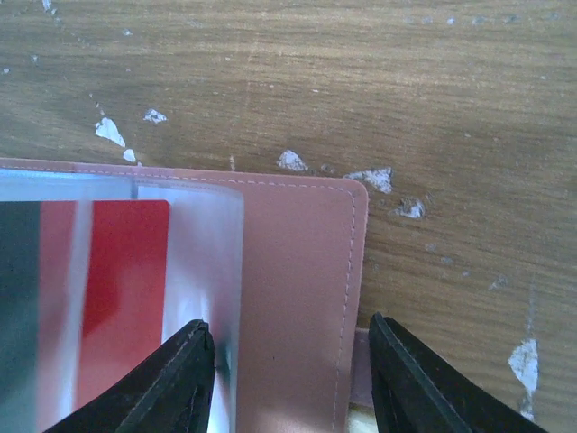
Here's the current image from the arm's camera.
### If the red card at pixel x=126, y=271 should be pushed toward the dark teal card at pixel x=18, y=298, do the fingers go on its left or right side in the camera image?
A) left
B) right
B

### If the image were flipped only top to bottom, which side of the red card at pixel x=126, y=271 would the dark teal card at pixel x=18, y=298 be on, right or left?
A) right
B) left
B

